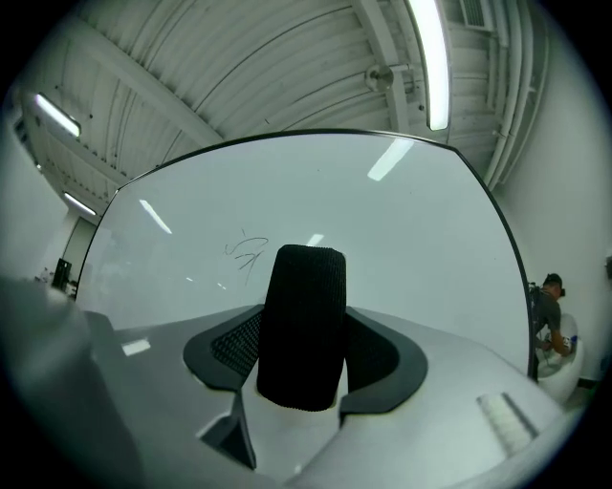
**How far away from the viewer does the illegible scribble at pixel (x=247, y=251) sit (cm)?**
about 13.9 centimetres

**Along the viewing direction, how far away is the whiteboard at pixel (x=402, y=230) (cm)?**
about 13.4 centimetres

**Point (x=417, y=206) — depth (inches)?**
about 5.7 inches

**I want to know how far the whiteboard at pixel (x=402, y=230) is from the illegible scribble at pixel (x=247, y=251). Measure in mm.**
about 161 millimetres

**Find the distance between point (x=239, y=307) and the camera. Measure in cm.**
about 12.2 centimetres

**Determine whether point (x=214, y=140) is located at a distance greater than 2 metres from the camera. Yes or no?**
no

